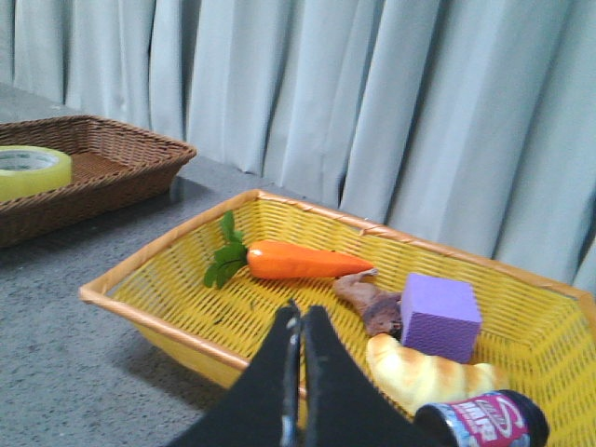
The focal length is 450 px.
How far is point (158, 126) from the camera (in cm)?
90.2
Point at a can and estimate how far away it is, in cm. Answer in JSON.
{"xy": [484, 421], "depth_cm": 30.1}
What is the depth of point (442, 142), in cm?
64.7
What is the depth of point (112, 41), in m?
0.901
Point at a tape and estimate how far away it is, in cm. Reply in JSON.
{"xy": [29, 170], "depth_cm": 51.3}
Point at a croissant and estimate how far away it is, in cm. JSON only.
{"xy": [425, 373], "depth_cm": 35.2}
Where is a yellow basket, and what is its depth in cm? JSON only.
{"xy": [167, 243], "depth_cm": 42.4}
